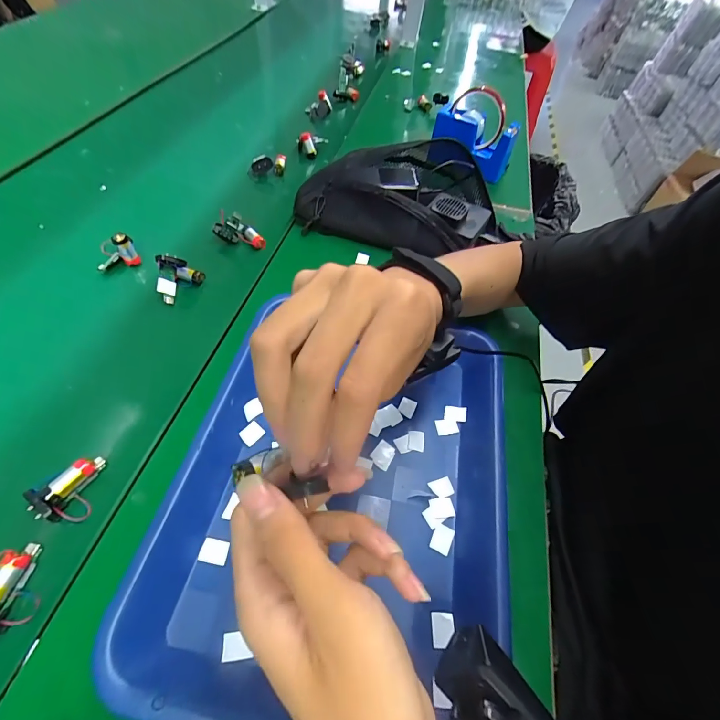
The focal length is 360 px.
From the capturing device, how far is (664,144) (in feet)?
6.807

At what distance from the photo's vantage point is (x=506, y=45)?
4.512ft

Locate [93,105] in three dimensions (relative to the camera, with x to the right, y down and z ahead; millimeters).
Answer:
(-905, -866, 1230)

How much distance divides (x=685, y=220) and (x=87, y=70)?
64.16 inches

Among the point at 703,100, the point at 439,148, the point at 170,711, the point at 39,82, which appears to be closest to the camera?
the point at 170,711

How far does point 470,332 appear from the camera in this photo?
1.221ft

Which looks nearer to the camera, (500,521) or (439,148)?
(500,521)

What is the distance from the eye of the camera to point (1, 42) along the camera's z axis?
1.020m

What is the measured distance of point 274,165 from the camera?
0.571 meters

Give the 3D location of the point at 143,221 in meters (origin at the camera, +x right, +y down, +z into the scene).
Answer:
(-0.304, -0.195, 0.509)

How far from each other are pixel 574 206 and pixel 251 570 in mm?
1139

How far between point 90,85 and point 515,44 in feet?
4.948

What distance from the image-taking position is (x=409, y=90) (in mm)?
934

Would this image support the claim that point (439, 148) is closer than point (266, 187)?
Yes

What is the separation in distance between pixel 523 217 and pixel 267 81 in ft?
2.486

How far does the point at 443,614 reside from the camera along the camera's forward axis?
0.261 meters

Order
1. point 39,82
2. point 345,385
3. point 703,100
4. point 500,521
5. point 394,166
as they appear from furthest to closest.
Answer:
point 703,100 > point 39,82 > point 394,166 > point 500,521 > point 345,385

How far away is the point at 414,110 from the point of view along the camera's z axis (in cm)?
76.1

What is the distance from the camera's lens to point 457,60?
1.313 m

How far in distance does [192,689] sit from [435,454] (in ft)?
0.755

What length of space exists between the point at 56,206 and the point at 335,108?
561 millimetres

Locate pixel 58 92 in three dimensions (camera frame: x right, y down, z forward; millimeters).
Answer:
(-980, -871, 1177)

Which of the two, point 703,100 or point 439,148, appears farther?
point 703,100
